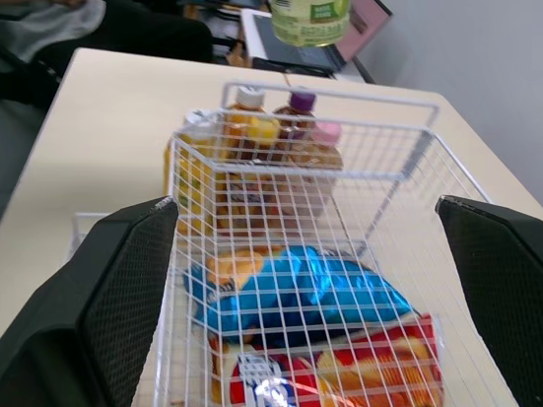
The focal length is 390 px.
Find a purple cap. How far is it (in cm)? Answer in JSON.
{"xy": [303, 101], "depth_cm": 43.2}
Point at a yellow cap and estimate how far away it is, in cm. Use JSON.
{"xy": [263, 130], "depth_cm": 36.7}
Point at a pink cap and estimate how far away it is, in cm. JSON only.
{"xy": [326, 133], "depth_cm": 38.5}
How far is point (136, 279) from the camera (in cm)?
7.3
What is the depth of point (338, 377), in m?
0.273
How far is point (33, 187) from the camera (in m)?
0.432
